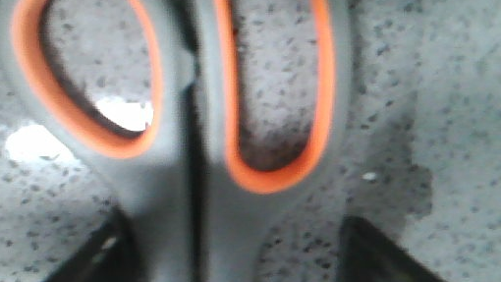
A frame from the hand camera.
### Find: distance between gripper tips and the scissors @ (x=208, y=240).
~9mm

